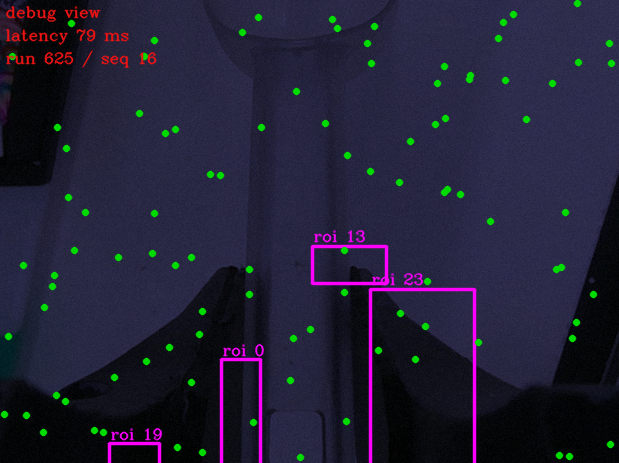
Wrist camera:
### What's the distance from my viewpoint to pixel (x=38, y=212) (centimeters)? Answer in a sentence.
I'd say 35.7 cm.

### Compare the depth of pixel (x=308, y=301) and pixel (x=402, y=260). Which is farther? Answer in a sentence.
The more distant is pixel (x=402, y=260).

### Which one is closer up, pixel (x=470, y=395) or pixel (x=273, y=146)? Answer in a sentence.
It's pixel (x=470, y=395).

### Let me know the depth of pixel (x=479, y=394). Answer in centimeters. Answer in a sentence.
It's 7.1 cm away.

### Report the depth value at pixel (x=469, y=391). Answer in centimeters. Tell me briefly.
About 7.3 cm from the camera.

